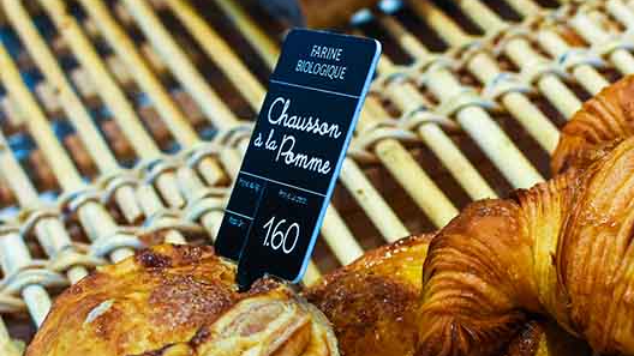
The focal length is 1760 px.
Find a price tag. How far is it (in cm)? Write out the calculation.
Position in the image: (295, 154)
Edges: (245, 288), (336, 34)
Span in pixels = √((336 − 245)² + (288 − 34)²) = 270 px
Real span ≈ 8.8 cm
Distance = focal length × real span ÷ span in pixels = 1760 × 8.8 ÷ 270 = 57.4 cm
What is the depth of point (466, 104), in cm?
74.7
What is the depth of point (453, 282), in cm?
56.0
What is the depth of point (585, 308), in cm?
54.9
